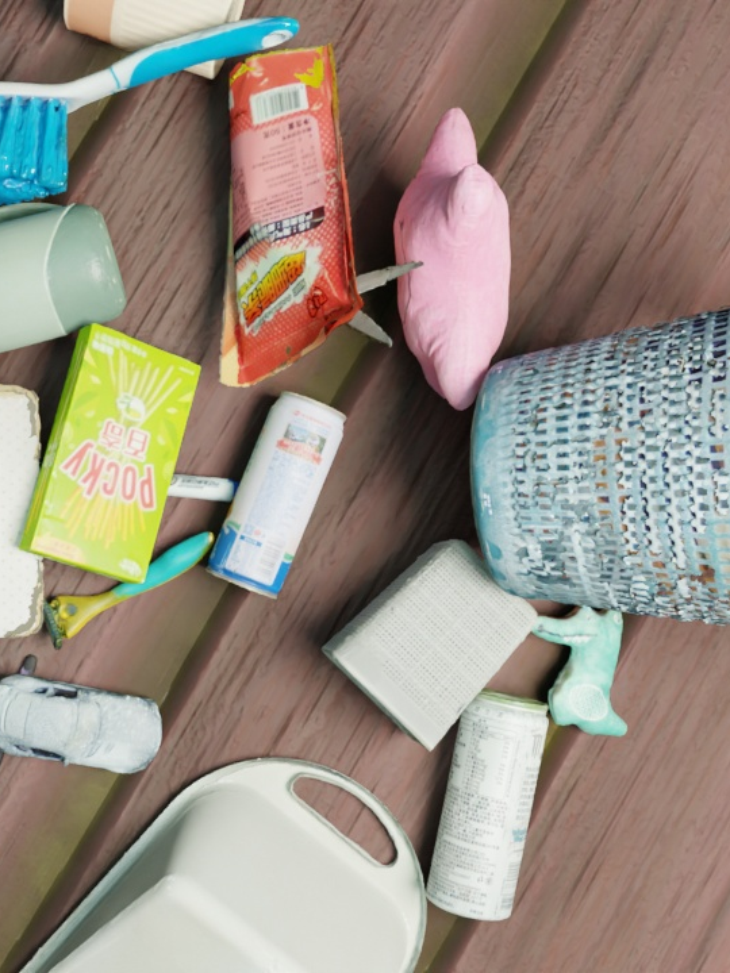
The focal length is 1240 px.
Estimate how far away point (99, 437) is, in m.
0.810
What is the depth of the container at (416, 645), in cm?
82.8
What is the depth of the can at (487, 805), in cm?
83.8
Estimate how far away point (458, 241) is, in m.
0.775
